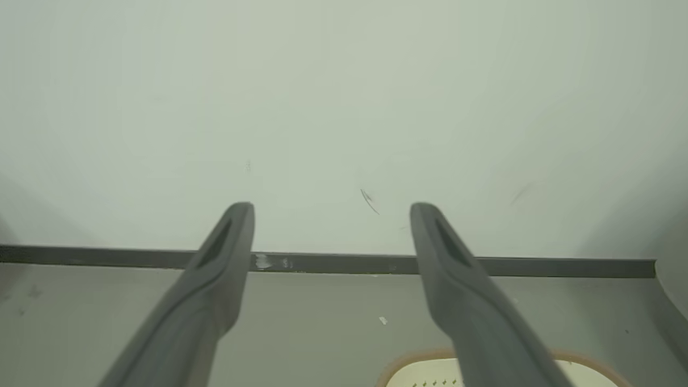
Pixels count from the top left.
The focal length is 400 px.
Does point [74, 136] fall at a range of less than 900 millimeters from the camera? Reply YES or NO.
YES
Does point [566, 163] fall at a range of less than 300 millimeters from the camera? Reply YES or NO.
NO
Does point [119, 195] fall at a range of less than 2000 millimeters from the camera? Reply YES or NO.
YES
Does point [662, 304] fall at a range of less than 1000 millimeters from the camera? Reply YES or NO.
YES
